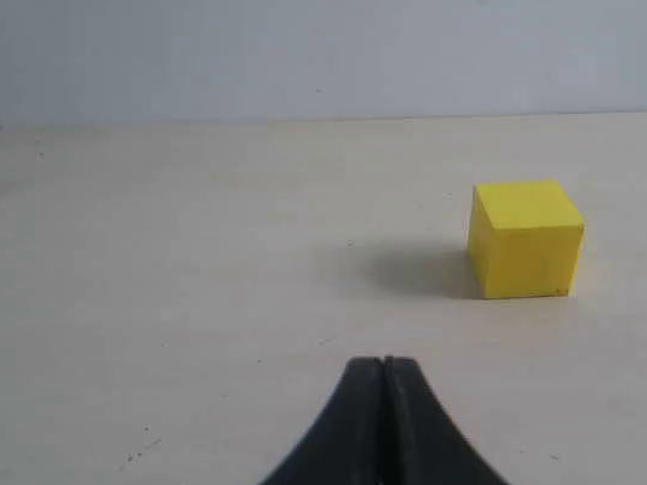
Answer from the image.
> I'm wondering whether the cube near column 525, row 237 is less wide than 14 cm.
yes
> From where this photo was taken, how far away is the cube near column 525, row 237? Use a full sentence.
The z-distance from the camera to the cube near column 525, row 237 is 381 mm.
